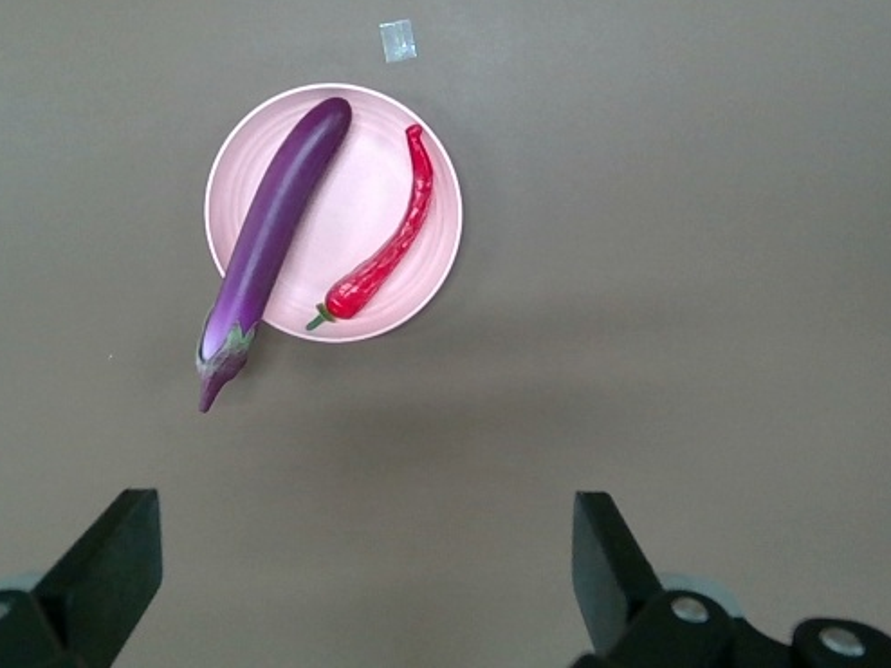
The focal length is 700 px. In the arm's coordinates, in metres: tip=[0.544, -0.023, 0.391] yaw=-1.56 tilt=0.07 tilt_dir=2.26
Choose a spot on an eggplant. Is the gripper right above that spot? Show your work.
Eggplant: at (273, 235)
Where the gripper would land: (425, 259)
Gap right in the picture ≈ -0.110 m
Gap up in the picture ≈ 0.024 m
Picture right, in the arm's axes = (cos(yaw), sin(yaw)) = (cos(-1.56), sin(-1.56)) = (0.011, -1.000)
Picture up, in the arm's axes = (-sin(yaw), cos(yaw)) = (1.000, 0.011)
Move = gap right * picture right + gap up * picture up = -0.110 * (0.011, -1.000) + 0.024 * (1.000, 0.011) = (0.023, 0.110) m
Target = tip + move = (0.544, -0.023) + (0.023, 0.110) = (0.567, 0.087) m
Length of the move = sqrt(0.023^2 + 0.110^2) = 0.112 m
Lined up (within 0.02 m)? 0.112 >= 0.02, so no
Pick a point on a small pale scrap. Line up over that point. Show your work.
Small pale scrap: at (399, 38)
Where the gripper would land: (425, 259)
Gap right in the picture ≈ -0.018 m
Gap up in the picture ≈ 0.170 m
Picture right, in the arm's axes = (cos(yaw), sin(yaw)) = (cos(-1.56), sin(-1.56)) = (0.011, -1.000)
Picture up, in the arm's axes = (-sin(yaw), cos(yaw)) = (1.000, 0.011)
Move = gap right * picture right + gap up * picture up = -0.018 * (0.011, -1.000) + 0.170 * (1.000, 0.011) = (0.170, 0.020) m
Target = tip + move = (0.544, -0.023) + (0.170, 0.020) = (0.714, -0.003) m
Length of the move = sqrt(0.170^2 + 0.020^2) = 0.171 m
Lined up before the move (within 0.02 m)? 0.171 >= 0.02, so no
